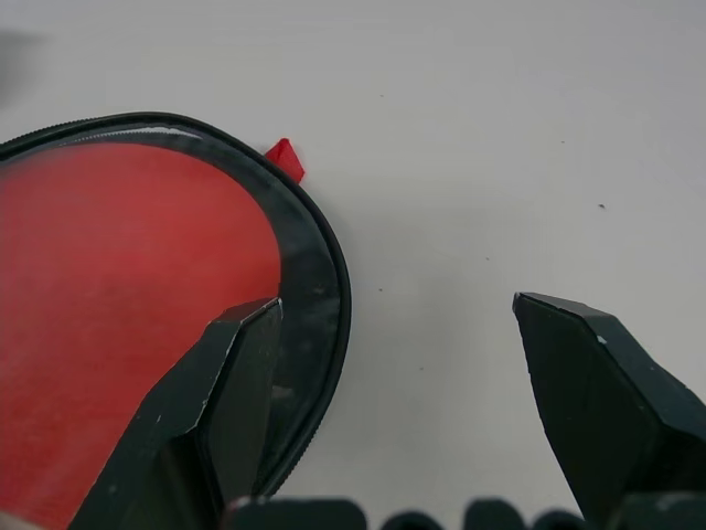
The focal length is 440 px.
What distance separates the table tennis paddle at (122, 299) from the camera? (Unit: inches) 6.1
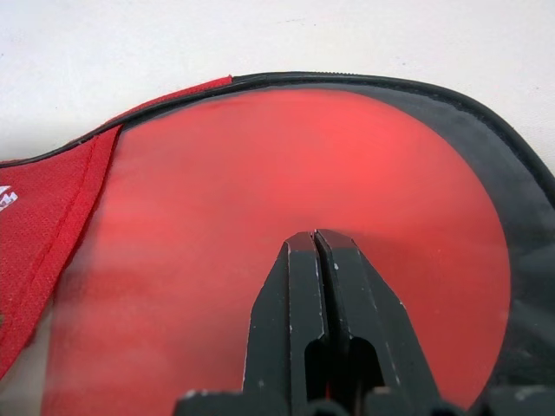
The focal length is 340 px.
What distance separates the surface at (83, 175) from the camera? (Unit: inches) 5.3
